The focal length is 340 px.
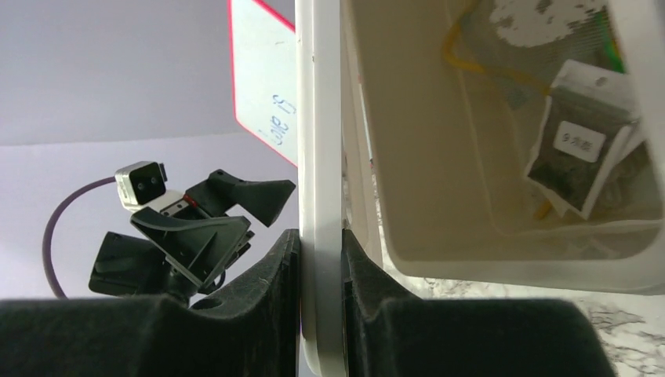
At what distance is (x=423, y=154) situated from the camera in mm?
303

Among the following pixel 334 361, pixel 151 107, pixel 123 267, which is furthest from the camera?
pixel 151 107

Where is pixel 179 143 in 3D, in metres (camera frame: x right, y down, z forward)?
(-0.474, -0.144, 1.035)

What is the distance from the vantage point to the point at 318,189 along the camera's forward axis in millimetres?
119

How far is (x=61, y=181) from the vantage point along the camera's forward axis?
2.877 feet

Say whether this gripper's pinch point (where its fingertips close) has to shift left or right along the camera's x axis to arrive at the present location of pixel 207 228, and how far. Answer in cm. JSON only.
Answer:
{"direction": "left", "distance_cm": 11.5}

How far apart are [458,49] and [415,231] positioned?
0.179 m

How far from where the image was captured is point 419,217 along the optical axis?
29.7 cm

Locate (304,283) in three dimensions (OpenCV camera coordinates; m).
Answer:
(-0.010, 0.031, 0.114)

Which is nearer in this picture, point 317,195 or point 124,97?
point 317,195

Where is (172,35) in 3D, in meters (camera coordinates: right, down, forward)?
(-0.309, -0.294, 0.641)

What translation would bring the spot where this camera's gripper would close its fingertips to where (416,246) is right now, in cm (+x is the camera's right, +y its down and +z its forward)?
(7.6, 2.9, 14.4)

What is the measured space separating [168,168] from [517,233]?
97.2cm

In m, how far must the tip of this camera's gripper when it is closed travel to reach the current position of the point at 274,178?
0.958

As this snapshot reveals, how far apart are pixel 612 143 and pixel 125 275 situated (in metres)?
0.479

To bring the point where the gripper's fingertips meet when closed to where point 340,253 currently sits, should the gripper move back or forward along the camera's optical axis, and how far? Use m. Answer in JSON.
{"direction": "back", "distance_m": 0.034}

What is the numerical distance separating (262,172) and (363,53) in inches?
32.49

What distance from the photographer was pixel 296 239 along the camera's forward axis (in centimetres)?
12.3

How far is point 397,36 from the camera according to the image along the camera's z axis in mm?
313

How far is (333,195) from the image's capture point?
0.387ft

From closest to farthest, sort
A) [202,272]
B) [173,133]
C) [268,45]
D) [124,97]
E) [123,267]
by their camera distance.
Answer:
[202,272]
[123,267]
[268,45]
[124,97]
[173,133]

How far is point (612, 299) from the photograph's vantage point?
0.256m

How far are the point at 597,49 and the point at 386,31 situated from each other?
163mm

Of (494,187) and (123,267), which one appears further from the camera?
(123,267)

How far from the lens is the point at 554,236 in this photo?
27.3 cm

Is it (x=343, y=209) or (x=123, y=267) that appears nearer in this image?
(x=343, y=209)

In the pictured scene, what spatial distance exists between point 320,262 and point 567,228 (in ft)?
0.798
